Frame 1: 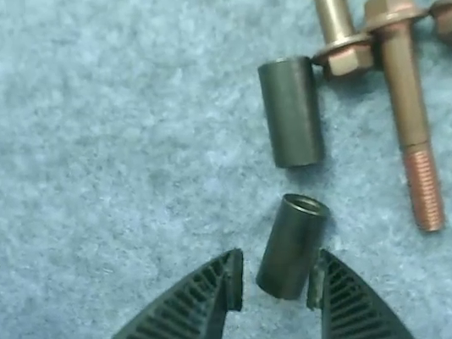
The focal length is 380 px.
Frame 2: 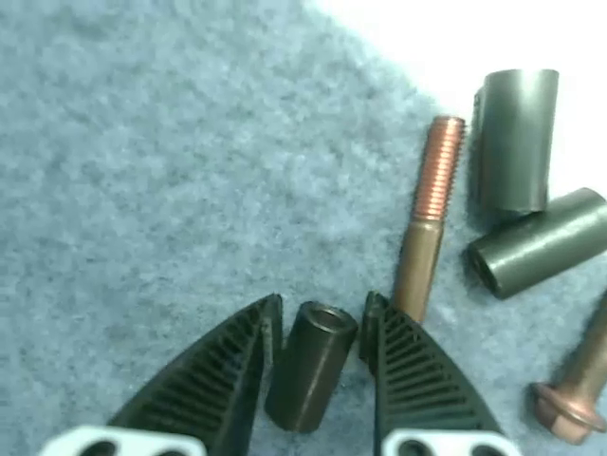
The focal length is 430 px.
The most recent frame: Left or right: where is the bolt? right
